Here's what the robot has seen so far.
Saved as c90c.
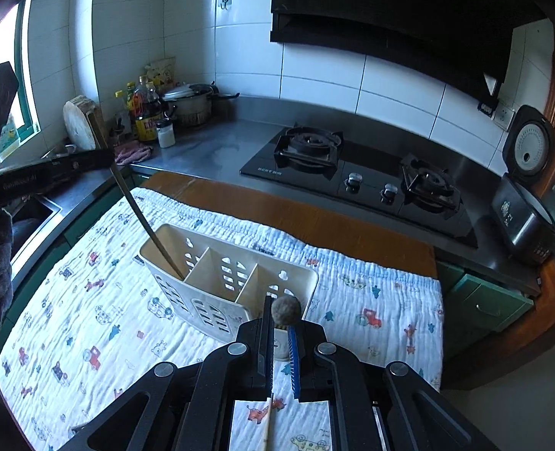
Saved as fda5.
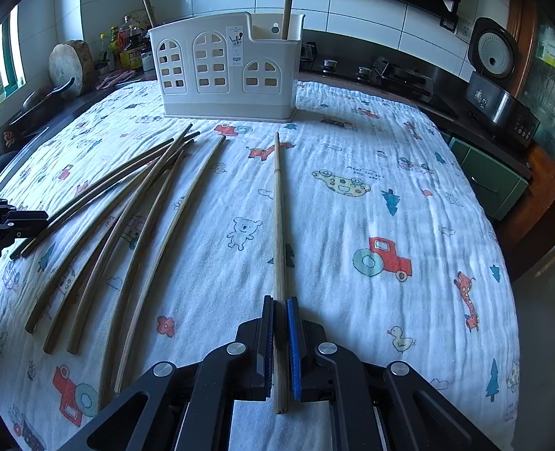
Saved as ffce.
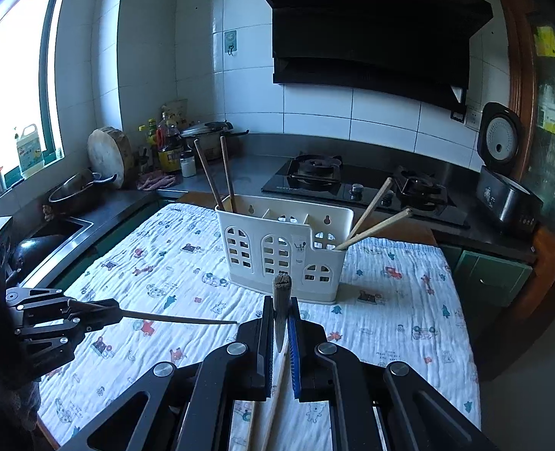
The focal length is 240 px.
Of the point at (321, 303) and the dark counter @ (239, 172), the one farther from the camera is the dark counter @ (239, 172).
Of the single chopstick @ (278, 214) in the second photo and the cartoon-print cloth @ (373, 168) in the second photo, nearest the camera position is the single chopstick.
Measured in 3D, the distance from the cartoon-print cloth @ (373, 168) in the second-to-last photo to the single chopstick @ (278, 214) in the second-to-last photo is 12.0 centimeters.
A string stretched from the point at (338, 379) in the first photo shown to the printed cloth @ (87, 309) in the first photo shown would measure 44.3 centimeters.
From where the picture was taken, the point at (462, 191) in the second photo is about 21.9 centimeters away.
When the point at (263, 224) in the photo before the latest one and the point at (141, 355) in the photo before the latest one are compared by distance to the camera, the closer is the point at (141, 355) in the photo before the latest one.
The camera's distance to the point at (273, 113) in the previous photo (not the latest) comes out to 26.6 centimeters.
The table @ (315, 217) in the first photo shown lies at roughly 51.4 centimeters from the camera.
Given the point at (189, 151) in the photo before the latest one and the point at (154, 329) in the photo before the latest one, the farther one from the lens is the point at (189, 151) in the photo before the latest one.
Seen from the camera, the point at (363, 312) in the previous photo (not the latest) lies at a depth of 12.3 centimeters.
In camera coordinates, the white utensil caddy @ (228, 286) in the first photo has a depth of 30.3 centimeters.
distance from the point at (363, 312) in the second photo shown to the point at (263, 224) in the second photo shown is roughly 8.7 centimeters
